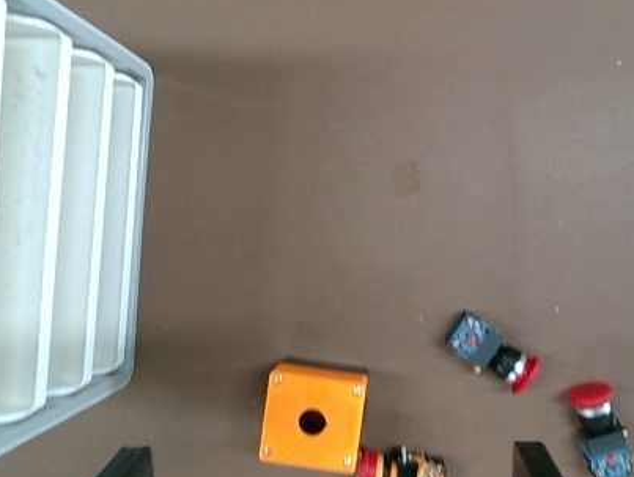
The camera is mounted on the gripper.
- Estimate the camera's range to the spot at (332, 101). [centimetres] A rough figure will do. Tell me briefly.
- About 54 centimeters from the camera.
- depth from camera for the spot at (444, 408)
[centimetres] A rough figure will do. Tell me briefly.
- I'd say 53 centimeters.
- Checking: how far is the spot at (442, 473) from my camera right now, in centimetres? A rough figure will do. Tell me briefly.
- Estimated at 52 centimeters.
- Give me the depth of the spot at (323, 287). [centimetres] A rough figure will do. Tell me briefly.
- I'd say 55 centimeters.
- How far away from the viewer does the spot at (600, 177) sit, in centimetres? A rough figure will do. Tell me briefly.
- Close to 52 centimeters.
